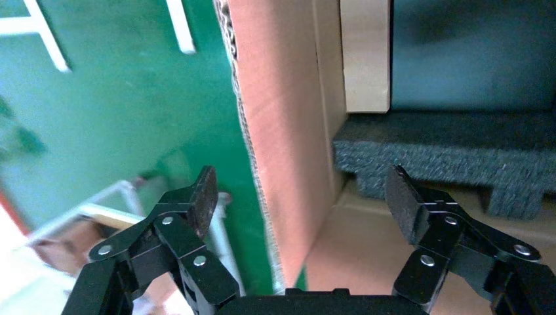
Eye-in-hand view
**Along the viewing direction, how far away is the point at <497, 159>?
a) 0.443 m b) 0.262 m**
b

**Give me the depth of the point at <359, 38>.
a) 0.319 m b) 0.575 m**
a

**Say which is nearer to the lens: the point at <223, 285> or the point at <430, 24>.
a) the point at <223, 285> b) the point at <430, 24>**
a

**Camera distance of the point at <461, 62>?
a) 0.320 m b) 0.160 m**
a

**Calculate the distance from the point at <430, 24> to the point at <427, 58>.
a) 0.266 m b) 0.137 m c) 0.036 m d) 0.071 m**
c

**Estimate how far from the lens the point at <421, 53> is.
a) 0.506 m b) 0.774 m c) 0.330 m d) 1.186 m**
c

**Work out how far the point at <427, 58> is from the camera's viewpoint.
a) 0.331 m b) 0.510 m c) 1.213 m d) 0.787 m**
a

